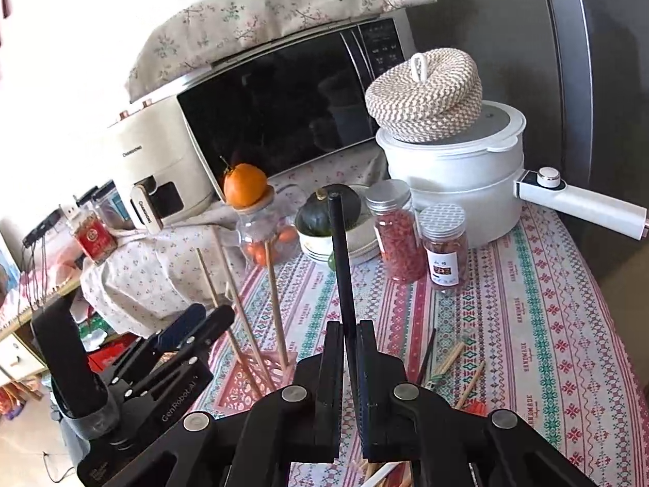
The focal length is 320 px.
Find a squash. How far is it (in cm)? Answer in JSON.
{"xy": [246, 181], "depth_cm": 50.4}
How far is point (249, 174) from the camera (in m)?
0.509
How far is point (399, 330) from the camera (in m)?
0.407
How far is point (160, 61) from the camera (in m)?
0.401
